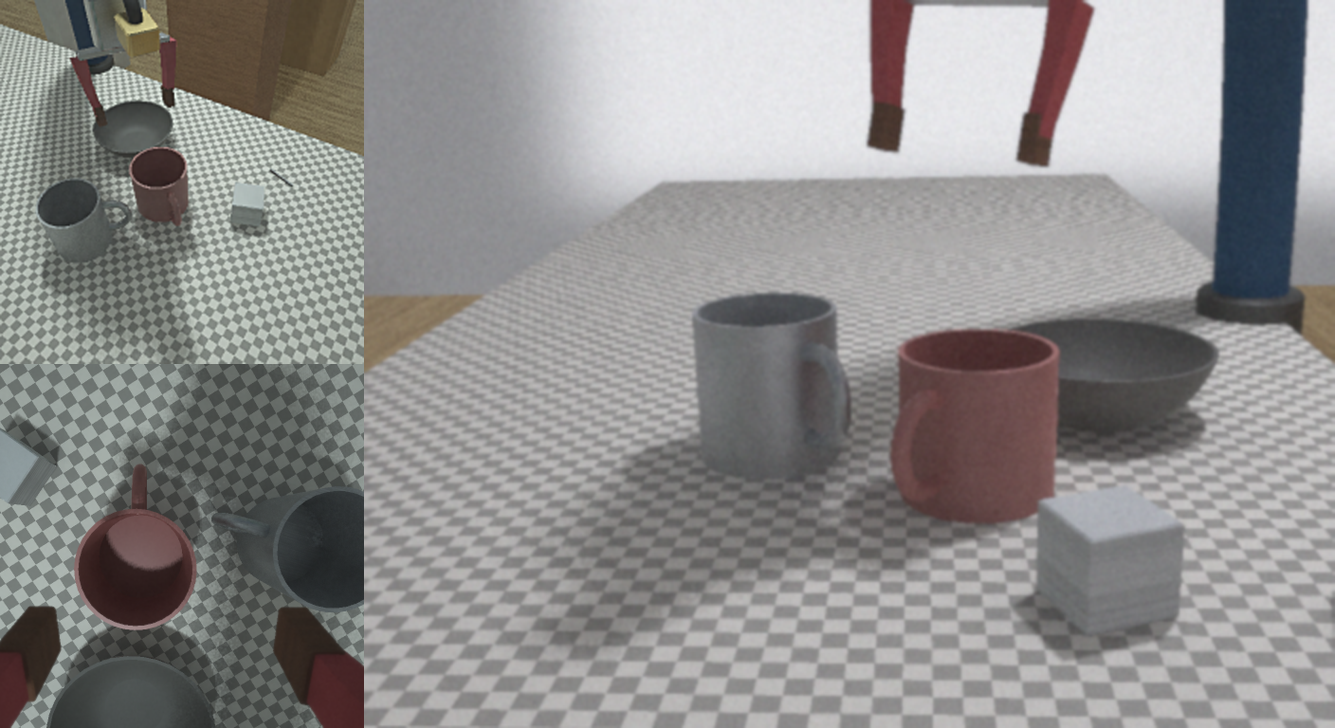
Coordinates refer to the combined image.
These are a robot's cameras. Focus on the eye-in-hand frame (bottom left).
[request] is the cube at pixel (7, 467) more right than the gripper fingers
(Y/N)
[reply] N
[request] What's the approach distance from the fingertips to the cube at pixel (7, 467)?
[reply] around 14.9 cm
